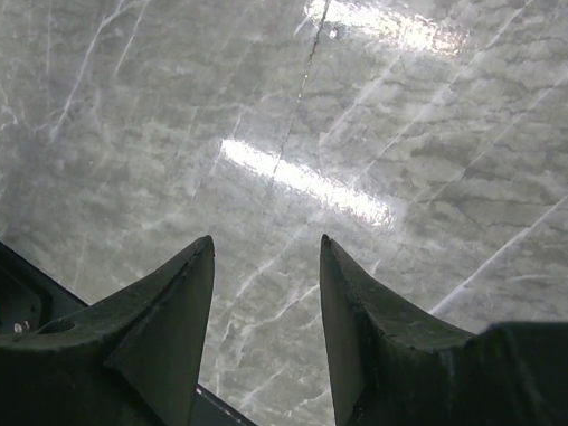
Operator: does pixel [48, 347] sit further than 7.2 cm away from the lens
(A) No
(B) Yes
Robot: (A) No
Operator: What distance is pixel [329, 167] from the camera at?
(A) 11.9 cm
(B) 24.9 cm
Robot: (B) 24.9 cm
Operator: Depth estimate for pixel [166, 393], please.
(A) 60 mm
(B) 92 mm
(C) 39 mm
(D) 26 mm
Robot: (B) 92 mm
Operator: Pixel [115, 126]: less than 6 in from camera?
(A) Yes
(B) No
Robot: (B) No
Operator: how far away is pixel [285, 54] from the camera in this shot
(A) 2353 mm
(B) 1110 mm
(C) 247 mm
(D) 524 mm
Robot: (C) 247 mm
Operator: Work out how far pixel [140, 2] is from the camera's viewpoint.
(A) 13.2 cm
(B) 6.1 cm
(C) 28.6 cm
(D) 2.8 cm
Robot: (C) 28.6 cm
